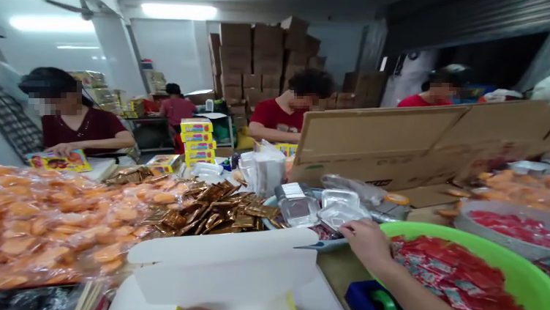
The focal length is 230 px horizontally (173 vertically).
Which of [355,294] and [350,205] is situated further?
[350,205]

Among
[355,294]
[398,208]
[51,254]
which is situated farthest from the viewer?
[398,208]

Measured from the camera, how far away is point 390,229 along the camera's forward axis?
54.5 centimetres

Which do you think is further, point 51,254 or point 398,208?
point 398,208

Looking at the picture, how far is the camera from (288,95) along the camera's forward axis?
4.569ft

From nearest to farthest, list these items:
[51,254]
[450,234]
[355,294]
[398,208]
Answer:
[355,294], [51,254], [450,234], [398,208]

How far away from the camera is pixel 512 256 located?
448 mm

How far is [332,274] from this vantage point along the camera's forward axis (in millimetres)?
474

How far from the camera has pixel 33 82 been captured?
99.1 centimetres

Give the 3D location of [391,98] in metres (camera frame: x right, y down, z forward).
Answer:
(3.914, -2.395, 8.633)

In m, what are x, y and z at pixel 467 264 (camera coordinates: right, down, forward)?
(0.414, 0.312, 0.464)

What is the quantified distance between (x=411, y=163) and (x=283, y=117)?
783mm

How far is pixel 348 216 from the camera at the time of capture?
0.590m

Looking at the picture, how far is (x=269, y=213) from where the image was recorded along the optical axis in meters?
0.529

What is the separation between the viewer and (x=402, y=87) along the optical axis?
7.356m

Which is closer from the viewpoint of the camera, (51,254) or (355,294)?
(355,294)

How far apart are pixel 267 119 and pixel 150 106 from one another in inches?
119.45

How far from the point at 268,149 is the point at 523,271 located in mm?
681

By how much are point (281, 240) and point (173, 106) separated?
9.791 feet

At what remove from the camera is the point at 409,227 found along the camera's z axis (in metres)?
0.547

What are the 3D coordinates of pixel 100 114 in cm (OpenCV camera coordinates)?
(-93.7, -28.2, 123.4)

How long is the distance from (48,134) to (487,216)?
194.7cm

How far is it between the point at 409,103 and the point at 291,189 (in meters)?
1.525
